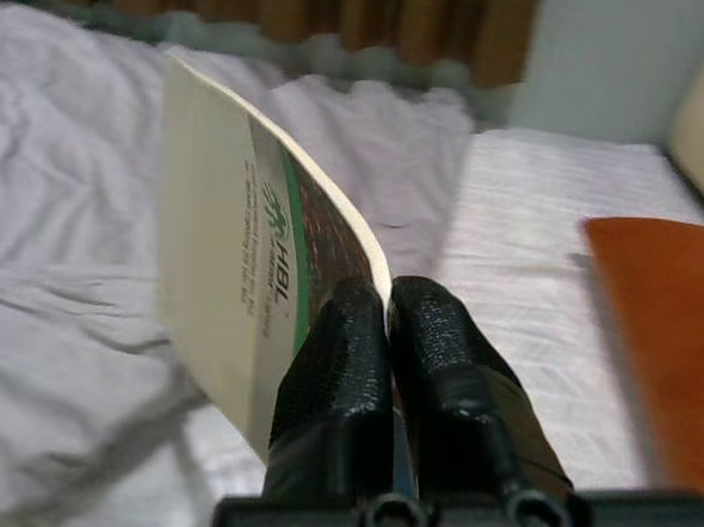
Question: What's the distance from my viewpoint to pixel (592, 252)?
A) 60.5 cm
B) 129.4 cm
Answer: A

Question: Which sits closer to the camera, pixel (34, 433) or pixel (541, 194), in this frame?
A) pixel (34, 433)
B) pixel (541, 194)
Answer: A

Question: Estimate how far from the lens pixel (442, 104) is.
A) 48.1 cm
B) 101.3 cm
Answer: B

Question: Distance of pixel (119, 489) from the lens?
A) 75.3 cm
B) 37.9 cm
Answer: B

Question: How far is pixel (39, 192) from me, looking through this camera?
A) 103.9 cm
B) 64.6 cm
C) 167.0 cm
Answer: B

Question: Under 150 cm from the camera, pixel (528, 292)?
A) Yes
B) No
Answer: A

